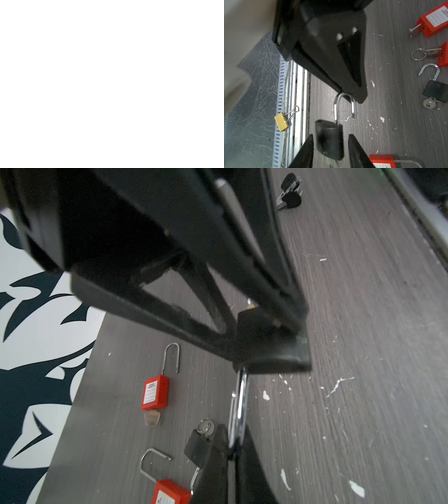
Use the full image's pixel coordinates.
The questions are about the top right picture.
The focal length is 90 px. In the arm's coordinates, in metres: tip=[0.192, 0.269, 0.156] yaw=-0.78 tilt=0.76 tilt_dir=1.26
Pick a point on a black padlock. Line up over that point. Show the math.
Black padlock: pixel (329, 139)
Where the gripper would land: (330, 138)
Offset right in the image ≈ 0.002 m
Offset up in the image ≈ 0.002 m
Image right, in the arm's axes = (cos(yaw), sin(yaw)) = (cos(-0.78), sin(-0.78)) = (0.711, -0.703)
Image up, in the arm's axes = (-sin(yaw), cos(yaw)) = (0.703, 0.711)
Move = offset right * image right + offset up * image up = 0.002 * (0.711, -0.703) + 0.002 * (0.703, 0.711) = (0.003, 0.000) m
New position = tip + move = (0.192, 0.269) + (0.003, 0.000) = (0.195, 0.269) m
Distance to move = sqrt(0.003^2 + 0.000^2) = 0.003 m
Lined up before the move (within 0.02 m)? 0.003 < 0.02, so yes
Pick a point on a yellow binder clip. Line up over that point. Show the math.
Yellow binder clip: pixel (281, 122)
Where the gripper would land: (330, 138)
Offset right in the image ≈ -0.220 m
Offset up in the image ≈ -0.018 m (as if seen from straight overhead; perspective puts the point's pixel above the landing spot)
Image right, in the arm's axes = (cos(yaw), sin(yaw)) = (cos(-0.78), sin(-0.78)) = (0.711, -0.703)
Image up, in the arm's axes = (-sin(yaw), cos(yaw)) = (0.703, 0.711)
Move = offset right * image right + offset up * image up = -0.220 * (0.711, -0.703) + (-0.018) * (0.703, 0.711) = (-0.169, 0.142) m
New position = tip + move = (0.192, 0.269) + (-0.169, 0.142) = (0.023, 0.411) m
Distance to move = sqrt((-0.169)^2 + 0.142^2) = 0.221 m
Lined up before the move (within 0.02 m)? 0.221 >= 0.02, so no
